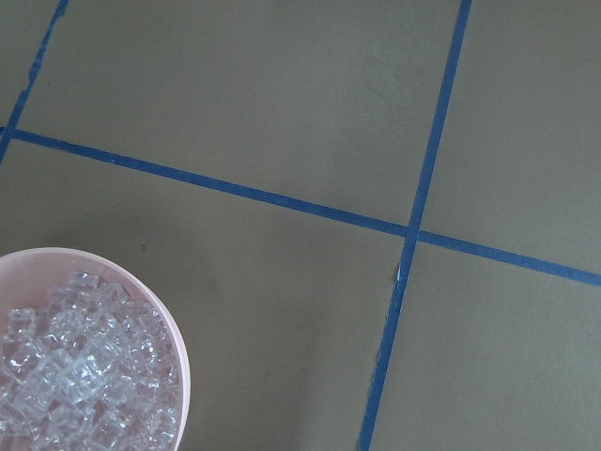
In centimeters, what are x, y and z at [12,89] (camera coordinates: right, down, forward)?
(-29.2, -13.6, 43.6)

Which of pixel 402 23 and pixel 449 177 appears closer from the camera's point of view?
pixel 449 177

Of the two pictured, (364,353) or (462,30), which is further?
(462,30)

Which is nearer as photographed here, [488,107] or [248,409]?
[248,409]

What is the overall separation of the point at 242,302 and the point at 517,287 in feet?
0.789

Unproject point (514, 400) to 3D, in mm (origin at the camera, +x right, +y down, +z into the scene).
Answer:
(177, 147, 360)

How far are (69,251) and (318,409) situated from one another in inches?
9.15

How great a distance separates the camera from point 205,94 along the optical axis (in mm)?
425

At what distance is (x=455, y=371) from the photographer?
1.203ft

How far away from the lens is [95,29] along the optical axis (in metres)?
0.445

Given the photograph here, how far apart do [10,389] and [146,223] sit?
0.168m

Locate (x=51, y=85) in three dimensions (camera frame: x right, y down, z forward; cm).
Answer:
(-25.2, -14.0, 43.5)

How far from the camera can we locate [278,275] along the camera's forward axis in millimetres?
388

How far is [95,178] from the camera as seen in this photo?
16.29 inches

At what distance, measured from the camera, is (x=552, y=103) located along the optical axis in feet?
1.334

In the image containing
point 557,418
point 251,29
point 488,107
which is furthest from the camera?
point 251,29

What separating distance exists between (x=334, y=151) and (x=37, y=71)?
31.3 centimetres

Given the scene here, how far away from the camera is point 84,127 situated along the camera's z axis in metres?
0.424

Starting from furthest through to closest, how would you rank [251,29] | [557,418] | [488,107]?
[251,29], [488,107], [557,418]

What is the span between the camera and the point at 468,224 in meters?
0.389

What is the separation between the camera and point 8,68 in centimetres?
44.1

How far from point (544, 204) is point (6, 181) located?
1.654 feet

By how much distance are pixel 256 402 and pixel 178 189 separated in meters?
0.204
